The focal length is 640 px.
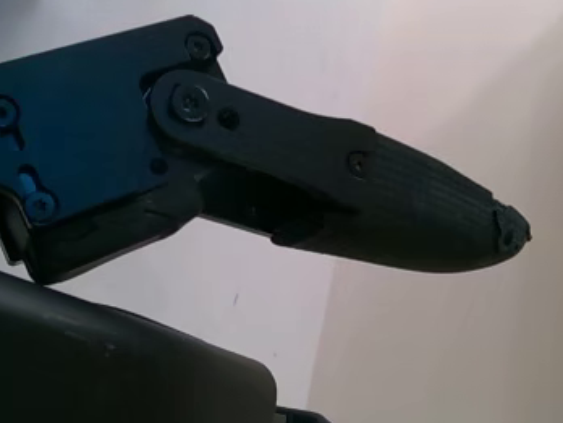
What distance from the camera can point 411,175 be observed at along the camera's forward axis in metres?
0.094

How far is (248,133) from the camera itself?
0.273 feet

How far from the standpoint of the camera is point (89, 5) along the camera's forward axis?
270 millimetres

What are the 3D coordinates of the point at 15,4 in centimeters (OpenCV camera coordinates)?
(-10.2, -7.9, 23.5)

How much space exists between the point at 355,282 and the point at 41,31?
0.361 m

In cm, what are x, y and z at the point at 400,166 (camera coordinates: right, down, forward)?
(1.7, -0.7, 9.3)

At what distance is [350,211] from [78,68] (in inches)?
1.61

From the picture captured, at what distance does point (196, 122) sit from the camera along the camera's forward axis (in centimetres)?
8.0

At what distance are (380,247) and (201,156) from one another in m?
0.031

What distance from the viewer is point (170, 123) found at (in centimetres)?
7.9

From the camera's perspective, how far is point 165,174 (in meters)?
0.080

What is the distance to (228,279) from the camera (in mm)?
394

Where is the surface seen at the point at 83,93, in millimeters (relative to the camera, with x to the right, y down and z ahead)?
(-25, -15, 77)

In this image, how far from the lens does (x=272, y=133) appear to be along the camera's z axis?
0.278 feet

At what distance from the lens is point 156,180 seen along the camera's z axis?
0.079 meters
